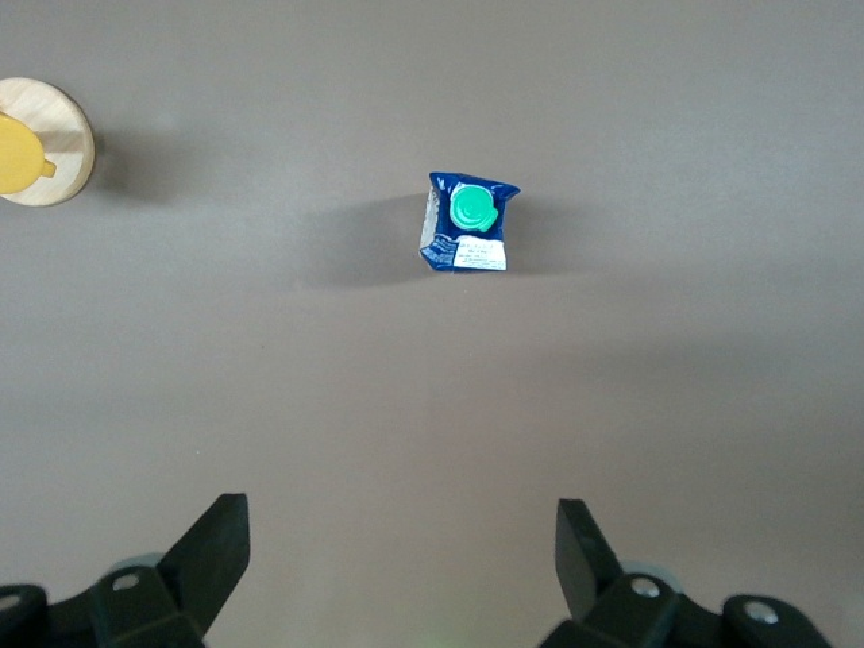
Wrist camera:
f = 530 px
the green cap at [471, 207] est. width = 3.4 cm
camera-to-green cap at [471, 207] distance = 38.0 cm
